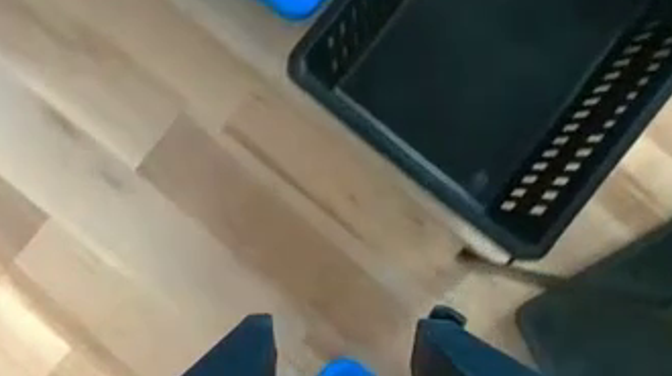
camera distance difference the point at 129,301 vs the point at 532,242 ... 8.6 cm
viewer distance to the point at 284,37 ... 34.2 cm
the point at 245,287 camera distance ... 33.0 cm
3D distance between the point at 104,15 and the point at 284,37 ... 9.2 cm
